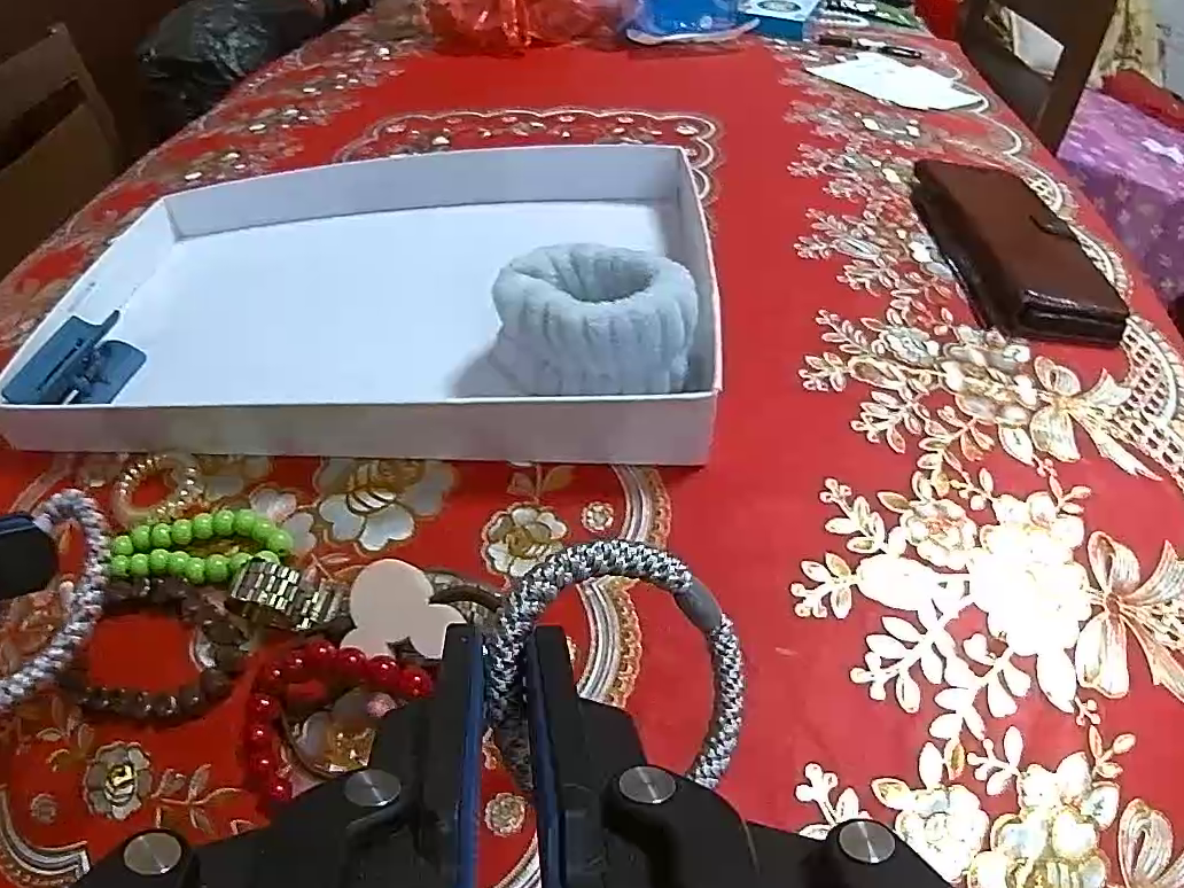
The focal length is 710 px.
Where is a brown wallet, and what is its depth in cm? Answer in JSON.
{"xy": [1020, 262], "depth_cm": 27.3}
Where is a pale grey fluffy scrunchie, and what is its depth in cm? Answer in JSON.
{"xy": [593, 319], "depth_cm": 22.6}
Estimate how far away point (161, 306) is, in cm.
37.7
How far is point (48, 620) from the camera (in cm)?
23.5
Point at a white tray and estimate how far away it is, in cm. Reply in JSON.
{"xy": [300, 313], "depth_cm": 34.1}
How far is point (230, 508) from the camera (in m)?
0.26
